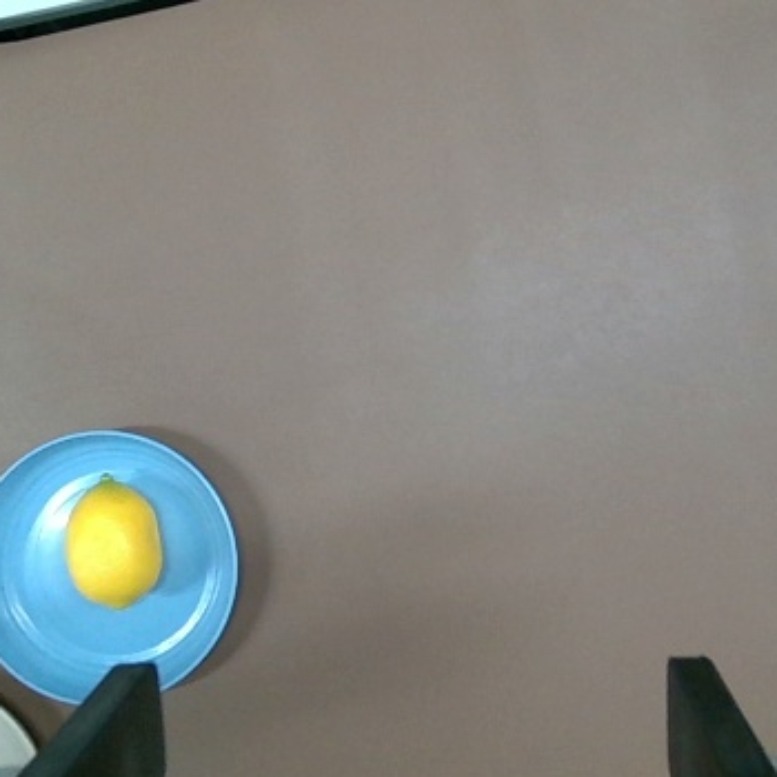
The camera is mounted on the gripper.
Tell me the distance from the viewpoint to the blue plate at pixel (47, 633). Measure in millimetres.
It's about 630 millimetres away.
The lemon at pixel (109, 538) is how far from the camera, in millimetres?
Around 580 millimetres.
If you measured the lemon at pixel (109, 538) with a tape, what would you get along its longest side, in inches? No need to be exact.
That's around 3 inches.
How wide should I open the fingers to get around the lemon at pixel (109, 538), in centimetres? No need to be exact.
roughly 6 centimetres
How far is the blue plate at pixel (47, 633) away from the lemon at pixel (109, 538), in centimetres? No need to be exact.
Straight line: 12 centimetres.
